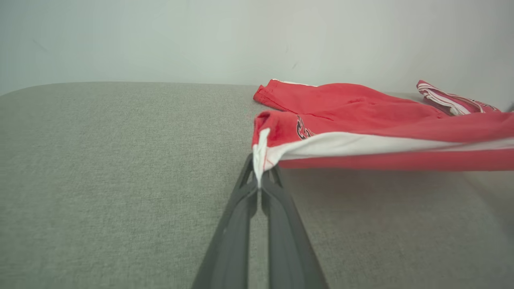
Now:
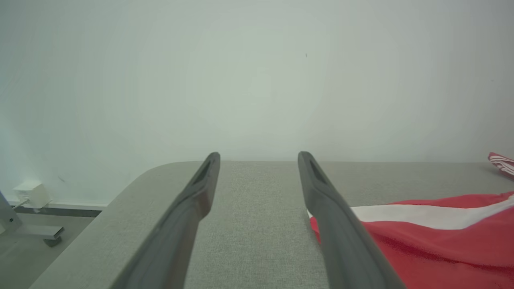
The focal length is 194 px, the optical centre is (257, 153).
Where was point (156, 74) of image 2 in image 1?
out of view
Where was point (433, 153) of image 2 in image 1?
[366, 83]
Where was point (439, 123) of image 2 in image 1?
[378, 50]
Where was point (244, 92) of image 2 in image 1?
out of view
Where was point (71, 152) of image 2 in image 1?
out of view
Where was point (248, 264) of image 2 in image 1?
[120, 207]
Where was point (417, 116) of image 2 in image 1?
[358, 39]
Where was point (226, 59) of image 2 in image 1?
out of view
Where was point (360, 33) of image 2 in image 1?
out of view
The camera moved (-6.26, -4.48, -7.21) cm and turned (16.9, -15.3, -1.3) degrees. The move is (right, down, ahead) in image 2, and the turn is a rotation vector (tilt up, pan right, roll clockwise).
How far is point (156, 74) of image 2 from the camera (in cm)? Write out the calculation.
In image 1: out of view, so can't triangulate
Depth by eye ≈ 54.4 cm
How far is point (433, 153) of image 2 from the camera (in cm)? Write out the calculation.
In image 1: (366, 83)
Lens distortion: too large to triangulate
Depth by eye ≈ 63.0 cm
